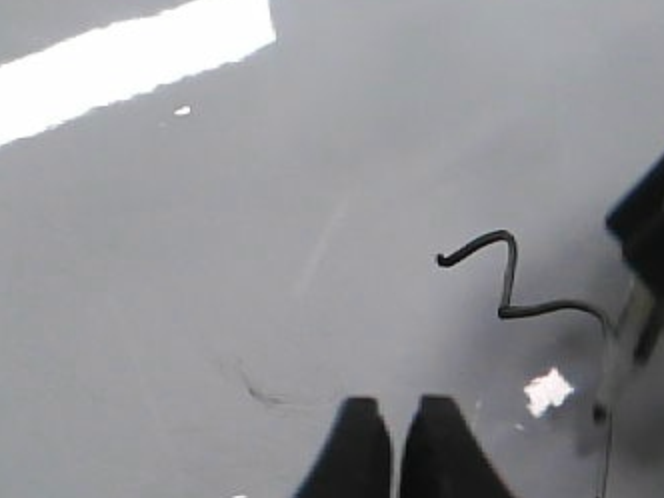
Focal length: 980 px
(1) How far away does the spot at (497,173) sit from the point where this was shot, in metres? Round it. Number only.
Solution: 0.37
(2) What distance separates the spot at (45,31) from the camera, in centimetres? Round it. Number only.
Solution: 31
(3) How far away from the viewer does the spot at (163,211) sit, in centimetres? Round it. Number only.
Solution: 31
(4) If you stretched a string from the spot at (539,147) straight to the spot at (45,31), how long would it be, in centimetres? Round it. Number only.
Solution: 18
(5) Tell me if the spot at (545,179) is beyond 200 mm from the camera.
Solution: Yes.
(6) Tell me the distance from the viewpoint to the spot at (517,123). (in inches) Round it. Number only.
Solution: 15
